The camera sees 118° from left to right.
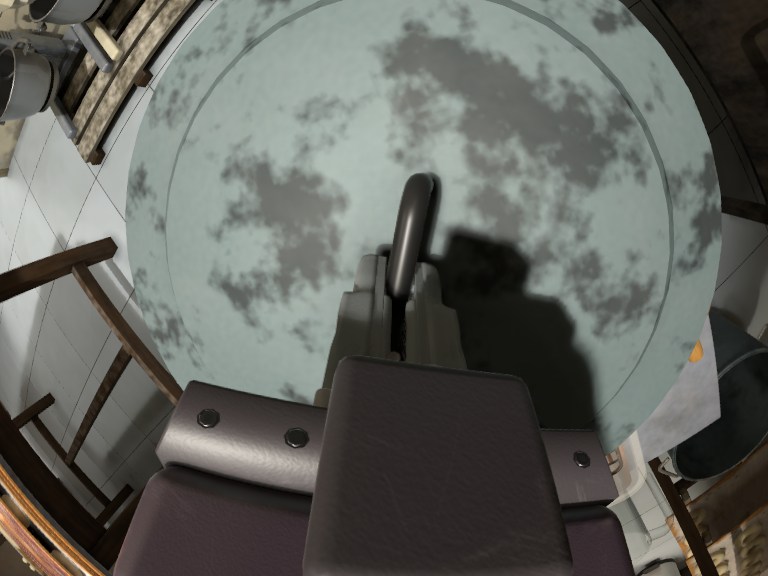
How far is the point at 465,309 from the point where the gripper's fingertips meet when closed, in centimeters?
3.8

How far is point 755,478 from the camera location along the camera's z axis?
646 mm

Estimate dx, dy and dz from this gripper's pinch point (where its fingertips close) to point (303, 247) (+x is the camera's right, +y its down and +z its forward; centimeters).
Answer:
(-4.3, -1.9, 1.8)

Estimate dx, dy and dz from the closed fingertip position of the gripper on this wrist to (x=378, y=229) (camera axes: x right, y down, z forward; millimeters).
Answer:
(-7, -26, 8)

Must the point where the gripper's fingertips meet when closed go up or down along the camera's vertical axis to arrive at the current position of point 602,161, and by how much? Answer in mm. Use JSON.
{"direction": "up", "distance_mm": 58}

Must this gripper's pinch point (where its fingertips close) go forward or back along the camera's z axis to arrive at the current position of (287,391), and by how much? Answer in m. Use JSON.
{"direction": "forward", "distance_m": 0.050}

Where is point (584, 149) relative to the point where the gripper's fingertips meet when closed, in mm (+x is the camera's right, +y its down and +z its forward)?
(87, -62, -14)

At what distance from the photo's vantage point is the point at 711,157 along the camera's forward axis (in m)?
0.142

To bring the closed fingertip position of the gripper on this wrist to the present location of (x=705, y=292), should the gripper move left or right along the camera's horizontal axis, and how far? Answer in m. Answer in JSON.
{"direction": "right", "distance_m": 0.187}

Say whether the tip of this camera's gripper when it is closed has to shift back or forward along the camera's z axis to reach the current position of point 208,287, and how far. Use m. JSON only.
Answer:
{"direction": "forward", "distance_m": 0.037}

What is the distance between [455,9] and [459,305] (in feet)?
0.457

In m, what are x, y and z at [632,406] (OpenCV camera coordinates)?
(0.158, 0.075, 0.193)

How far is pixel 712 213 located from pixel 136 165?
1.142 feet

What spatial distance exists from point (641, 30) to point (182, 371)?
0.356 meters

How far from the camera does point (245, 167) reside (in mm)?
170

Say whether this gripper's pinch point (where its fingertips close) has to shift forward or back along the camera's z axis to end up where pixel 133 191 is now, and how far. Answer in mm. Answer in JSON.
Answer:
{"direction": "forward", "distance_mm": 41}

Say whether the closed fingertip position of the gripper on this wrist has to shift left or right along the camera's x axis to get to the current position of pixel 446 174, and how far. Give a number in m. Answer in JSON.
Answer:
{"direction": "right", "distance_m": 0.023}

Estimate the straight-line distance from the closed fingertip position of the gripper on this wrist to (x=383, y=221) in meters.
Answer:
0.030

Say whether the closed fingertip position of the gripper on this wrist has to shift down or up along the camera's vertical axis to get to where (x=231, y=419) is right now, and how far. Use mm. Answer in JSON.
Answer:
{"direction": "down", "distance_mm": 26}

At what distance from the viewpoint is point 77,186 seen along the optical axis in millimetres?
1038
